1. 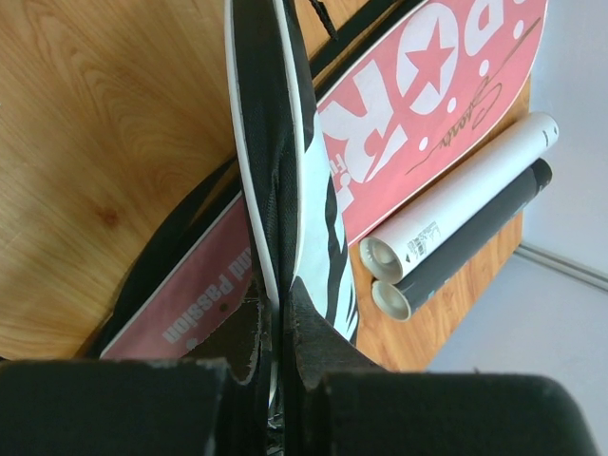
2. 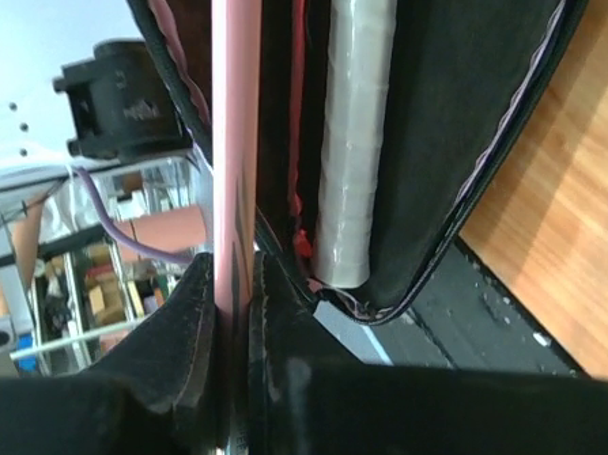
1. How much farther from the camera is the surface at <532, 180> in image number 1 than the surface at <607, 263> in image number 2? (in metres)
0.472 meters
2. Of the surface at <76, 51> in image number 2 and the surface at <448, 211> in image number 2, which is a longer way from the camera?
the surface at <76, 51> in image number 2
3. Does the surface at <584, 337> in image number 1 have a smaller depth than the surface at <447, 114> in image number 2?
no
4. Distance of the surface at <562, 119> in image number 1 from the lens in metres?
approximately 0.703 meters
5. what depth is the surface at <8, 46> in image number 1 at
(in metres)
approximately 0.204 meters
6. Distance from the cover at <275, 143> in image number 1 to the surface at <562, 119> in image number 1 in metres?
approximately 0.745 meters
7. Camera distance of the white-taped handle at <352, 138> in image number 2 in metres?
approximately 0.222 meters
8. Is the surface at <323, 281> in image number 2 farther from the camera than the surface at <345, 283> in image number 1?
yes
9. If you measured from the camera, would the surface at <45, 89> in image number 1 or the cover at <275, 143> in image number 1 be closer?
the cover at <275, 143> in image number 1
